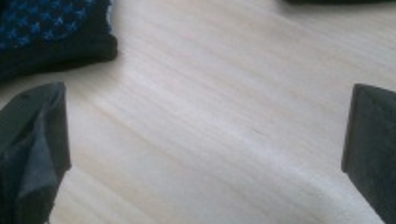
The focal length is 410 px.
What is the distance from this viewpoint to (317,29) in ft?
0.523

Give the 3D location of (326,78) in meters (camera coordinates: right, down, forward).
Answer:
(0.046, -0.012, 0.150)

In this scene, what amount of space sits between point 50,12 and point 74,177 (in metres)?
0.066

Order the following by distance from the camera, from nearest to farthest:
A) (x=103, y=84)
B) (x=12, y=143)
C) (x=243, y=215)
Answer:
(x=12, y=143)
(x=243, y=215)
(x=103, y=84)

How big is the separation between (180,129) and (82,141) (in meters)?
0.035

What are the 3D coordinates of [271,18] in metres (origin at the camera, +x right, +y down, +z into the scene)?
(0.029, -0.037, 0.163)

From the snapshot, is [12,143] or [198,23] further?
[198,23]

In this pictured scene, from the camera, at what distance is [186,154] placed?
0.142 metres

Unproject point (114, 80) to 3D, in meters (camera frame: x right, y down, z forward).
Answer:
(-0.032, -0.012, 0.156)

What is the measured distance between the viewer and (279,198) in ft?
0.439

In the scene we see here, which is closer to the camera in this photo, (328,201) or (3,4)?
(328,201)

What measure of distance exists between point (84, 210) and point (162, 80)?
0.175 ft

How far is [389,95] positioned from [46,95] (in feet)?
0.241

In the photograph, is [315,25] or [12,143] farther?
[315,25]

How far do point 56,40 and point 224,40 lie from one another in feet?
0.213

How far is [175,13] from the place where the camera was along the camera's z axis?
16.7 cm

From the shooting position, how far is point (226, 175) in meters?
0.138

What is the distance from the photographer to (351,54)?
0.154 m

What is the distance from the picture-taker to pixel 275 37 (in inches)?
6.27

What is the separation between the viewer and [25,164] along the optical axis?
73 mm

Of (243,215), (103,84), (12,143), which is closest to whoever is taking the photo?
(12,143)

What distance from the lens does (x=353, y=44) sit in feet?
0.511
